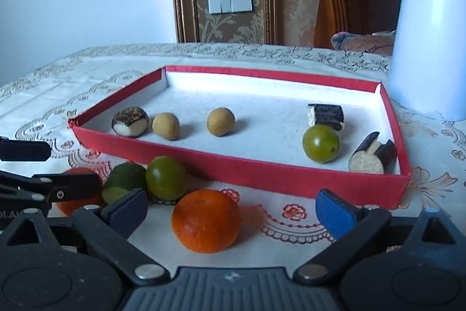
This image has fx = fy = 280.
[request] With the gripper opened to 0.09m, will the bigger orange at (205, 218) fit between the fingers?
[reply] Yes
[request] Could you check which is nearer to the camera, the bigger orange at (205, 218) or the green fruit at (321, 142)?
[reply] bigger orange
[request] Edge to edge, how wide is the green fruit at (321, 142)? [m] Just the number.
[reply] 0.034
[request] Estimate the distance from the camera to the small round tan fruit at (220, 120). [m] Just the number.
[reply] 0.279
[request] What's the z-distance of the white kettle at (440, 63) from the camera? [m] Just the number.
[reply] 0.280
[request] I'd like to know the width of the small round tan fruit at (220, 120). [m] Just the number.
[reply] 0.030
